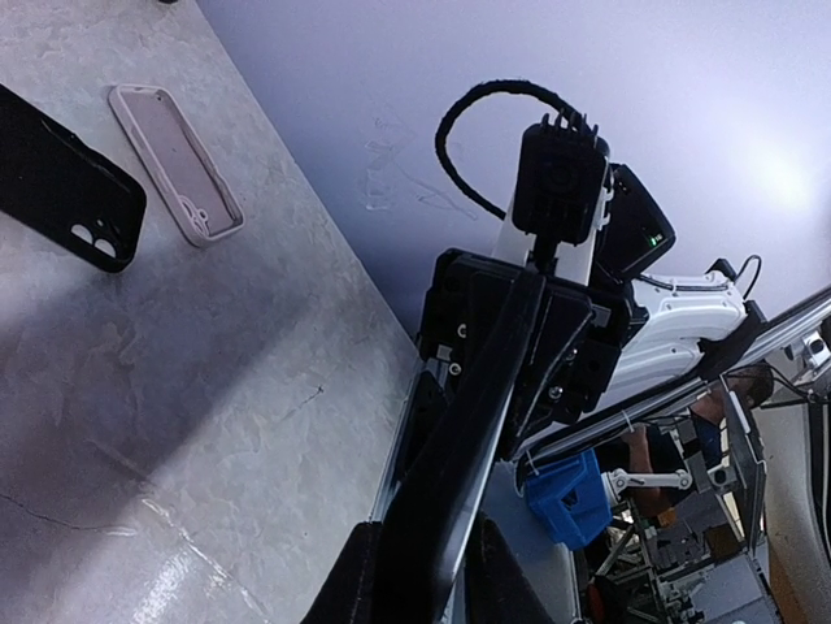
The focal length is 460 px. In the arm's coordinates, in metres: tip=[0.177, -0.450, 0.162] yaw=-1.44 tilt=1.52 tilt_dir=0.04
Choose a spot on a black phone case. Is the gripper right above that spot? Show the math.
Black phone case: at (59, 185)
Spot straight below the gripper: (114, 601)
Error right in the picture ≈ -0.152 m
Error up in the picture ≈ 0.157 m
Picture right, in the arm's axes = (cos(yaw), sin(yaw)) = (cos(-1.44), sin(-1.44)) = (0.130, -0.991)
Picture up, in the arm's axes = (-sin(yaw), cos(yaw)) = (0.991, 0.130)
Move = error right * picture right + error up * picture up = -0.152 * (0.130, -0.991) + 0.157 * (0.991, 0.130) = (0.136, 0.171) m
Goal = tip + move = (0.177, -0.450) + (0.136, 0.171) = (0.313, -0.279) m
Length of the move = sqrt(0.136^2 + 0.171^2) = 0.218 m
Lined up (within 0.02 m)? 0.218 >= 0.02, so no
